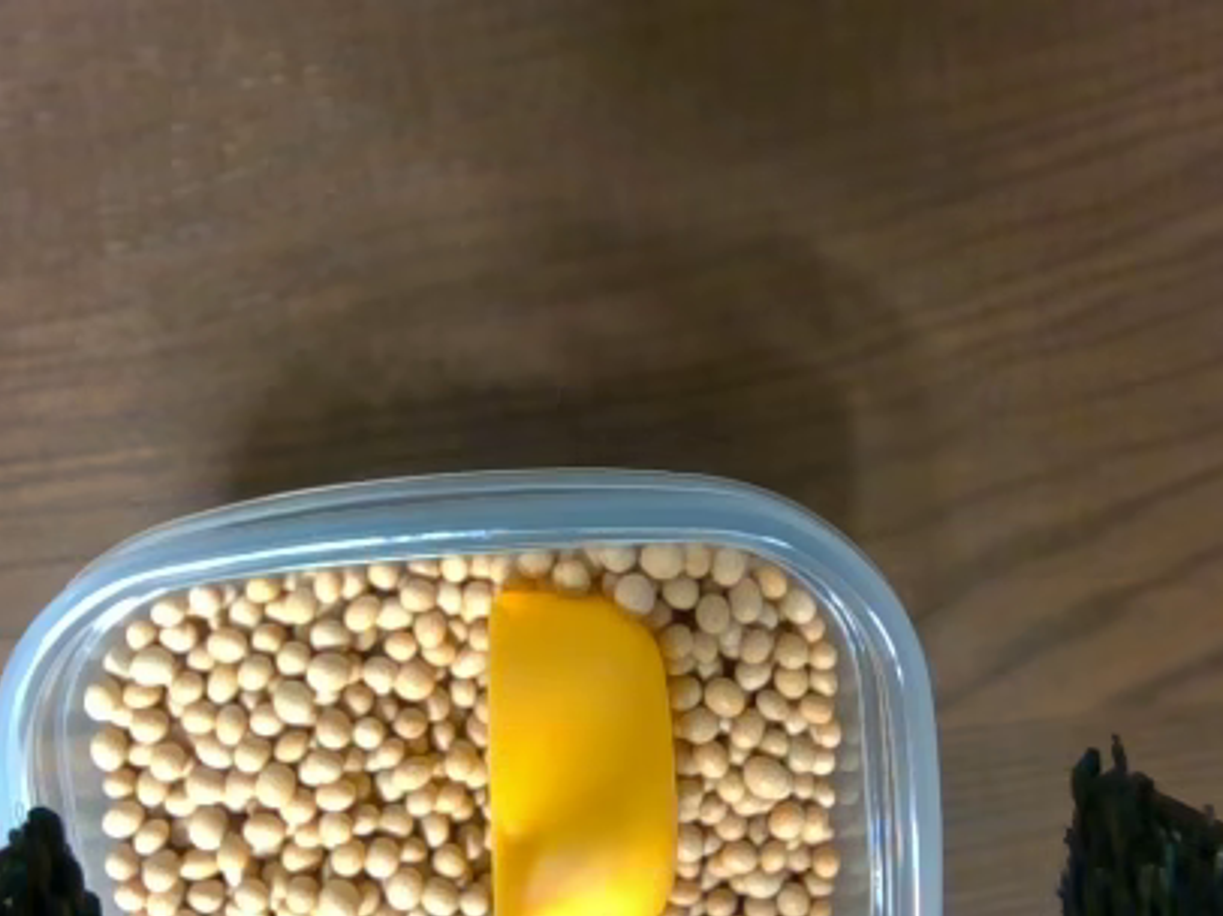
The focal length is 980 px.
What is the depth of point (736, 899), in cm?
18.7
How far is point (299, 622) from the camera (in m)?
0.176
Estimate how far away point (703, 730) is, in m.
0.179
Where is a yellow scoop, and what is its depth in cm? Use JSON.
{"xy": [579, 706], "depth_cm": 16.6}
